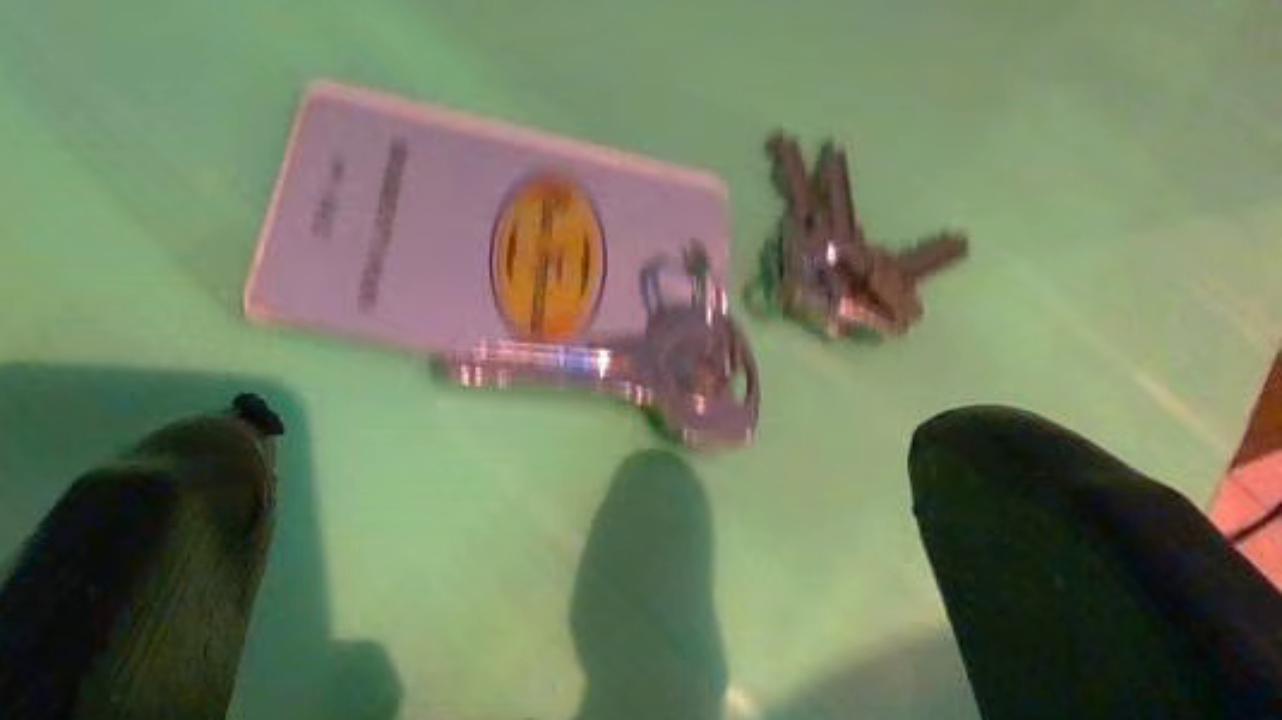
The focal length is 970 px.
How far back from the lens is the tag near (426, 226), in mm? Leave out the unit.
182
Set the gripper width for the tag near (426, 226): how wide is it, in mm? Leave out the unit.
71
